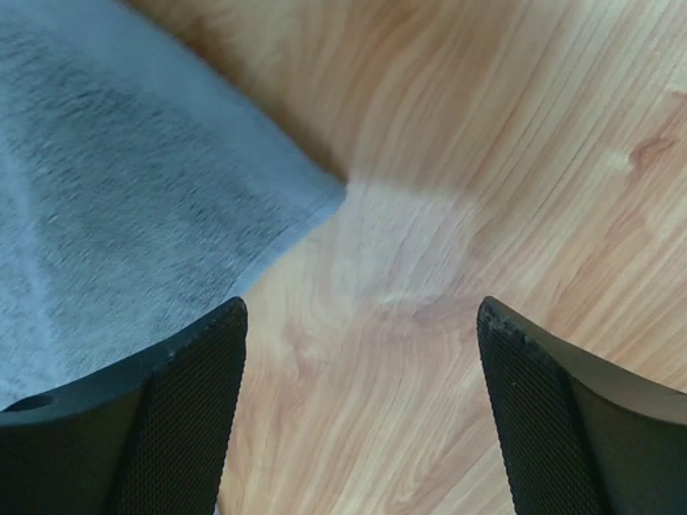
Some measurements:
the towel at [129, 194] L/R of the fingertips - Left.
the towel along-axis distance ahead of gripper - 30mm.
